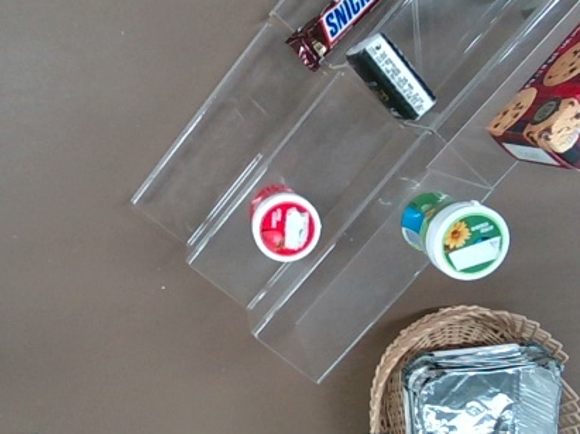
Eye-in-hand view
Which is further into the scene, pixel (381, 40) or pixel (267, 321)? Pixel (267, 321).
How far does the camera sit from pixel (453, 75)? Approx. 59.1 centimeters.
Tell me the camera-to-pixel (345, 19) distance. Approx. 48.0 centimeters.
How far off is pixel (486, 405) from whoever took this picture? Approx. 61.7 centimeters.
